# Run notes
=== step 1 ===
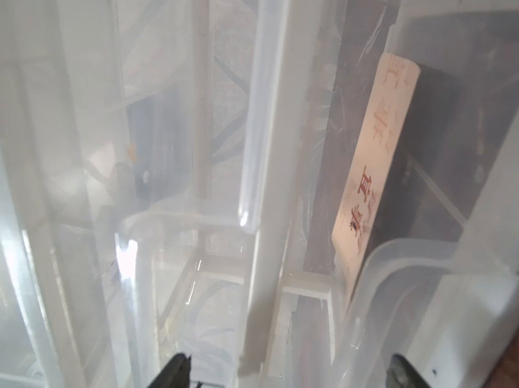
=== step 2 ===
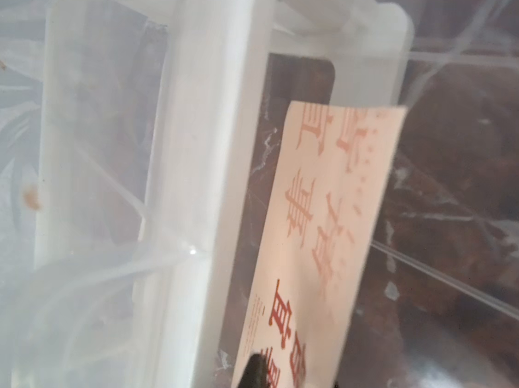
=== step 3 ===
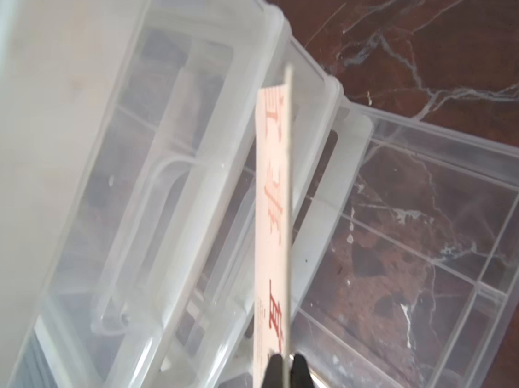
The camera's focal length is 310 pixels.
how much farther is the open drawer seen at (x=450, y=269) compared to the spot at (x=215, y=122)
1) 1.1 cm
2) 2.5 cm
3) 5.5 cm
3
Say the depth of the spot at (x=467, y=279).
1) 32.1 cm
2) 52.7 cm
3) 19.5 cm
3
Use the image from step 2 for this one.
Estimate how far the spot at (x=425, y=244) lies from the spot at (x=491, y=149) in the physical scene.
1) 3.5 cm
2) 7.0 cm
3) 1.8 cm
1
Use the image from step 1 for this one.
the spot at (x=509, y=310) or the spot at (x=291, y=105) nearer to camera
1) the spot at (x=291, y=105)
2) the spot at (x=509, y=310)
1
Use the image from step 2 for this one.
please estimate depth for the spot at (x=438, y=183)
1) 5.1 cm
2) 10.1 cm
2
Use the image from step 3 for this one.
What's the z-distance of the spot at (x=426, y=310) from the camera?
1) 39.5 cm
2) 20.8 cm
2
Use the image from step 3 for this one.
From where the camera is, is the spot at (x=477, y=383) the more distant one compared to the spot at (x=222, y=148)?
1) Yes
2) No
1
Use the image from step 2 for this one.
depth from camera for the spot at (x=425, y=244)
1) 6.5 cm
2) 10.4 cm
2
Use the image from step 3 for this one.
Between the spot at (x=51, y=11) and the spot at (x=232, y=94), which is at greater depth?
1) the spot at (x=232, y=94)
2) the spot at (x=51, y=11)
1
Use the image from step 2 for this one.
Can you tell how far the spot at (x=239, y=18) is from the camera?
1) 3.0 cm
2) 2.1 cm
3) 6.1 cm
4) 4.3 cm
3
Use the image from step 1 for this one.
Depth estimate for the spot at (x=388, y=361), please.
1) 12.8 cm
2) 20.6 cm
1
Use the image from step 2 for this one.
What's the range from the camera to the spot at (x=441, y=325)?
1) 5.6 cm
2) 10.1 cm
2
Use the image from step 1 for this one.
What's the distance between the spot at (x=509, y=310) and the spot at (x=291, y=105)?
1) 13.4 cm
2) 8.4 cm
2
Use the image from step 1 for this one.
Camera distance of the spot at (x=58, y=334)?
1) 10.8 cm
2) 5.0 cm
1
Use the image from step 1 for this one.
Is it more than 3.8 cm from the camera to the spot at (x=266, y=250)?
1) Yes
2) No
1
